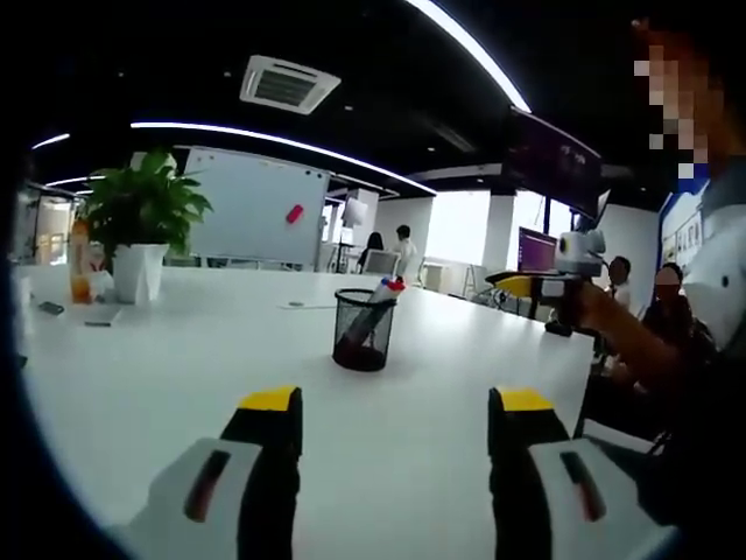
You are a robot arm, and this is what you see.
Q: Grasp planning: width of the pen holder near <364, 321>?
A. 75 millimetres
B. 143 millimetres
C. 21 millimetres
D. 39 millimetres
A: A
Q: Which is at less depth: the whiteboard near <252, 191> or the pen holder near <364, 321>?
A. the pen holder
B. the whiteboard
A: A
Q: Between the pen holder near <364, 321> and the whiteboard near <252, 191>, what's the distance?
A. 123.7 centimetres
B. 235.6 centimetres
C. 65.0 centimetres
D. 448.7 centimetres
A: A
